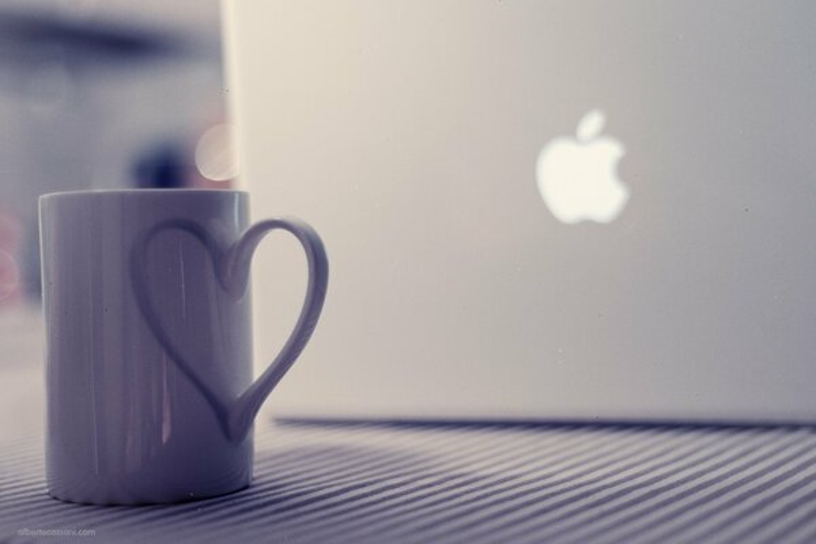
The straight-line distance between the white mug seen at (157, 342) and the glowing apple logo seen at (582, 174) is 7.9 inches.
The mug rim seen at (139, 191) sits 21.2 inches from the camera.
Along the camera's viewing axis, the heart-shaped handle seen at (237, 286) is 22.0 inches out.
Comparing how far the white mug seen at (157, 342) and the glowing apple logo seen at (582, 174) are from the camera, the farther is the glowing apple logo.
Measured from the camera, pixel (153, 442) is 21.3 inches away.
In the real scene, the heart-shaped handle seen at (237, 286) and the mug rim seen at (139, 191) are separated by 2.0 inches, point to point.
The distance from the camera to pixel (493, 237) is 25.9 inches.
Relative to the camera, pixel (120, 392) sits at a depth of 21.2 inches.
